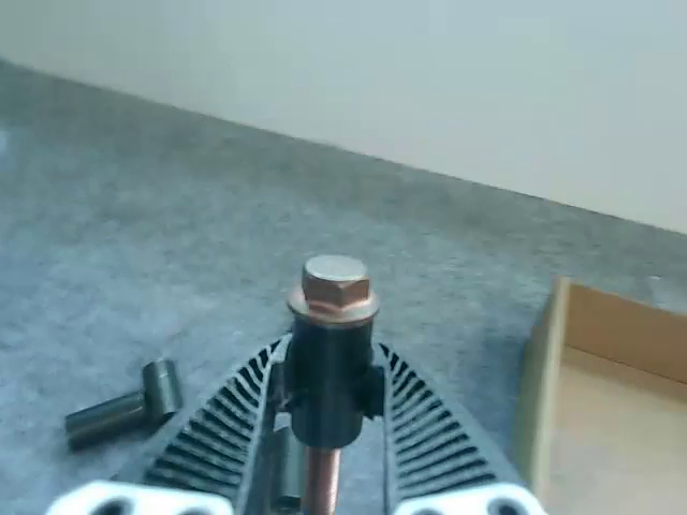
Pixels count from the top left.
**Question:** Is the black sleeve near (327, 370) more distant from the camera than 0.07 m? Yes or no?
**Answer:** Yes

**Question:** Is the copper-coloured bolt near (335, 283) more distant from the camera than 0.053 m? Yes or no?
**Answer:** Yes

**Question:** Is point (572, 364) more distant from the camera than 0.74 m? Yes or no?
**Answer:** No

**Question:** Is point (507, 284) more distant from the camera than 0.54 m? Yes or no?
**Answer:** No

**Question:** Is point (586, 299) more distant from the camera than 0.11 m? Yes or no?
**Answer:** Yes

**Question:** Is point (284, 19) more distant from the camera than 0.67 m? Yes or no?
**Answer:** No

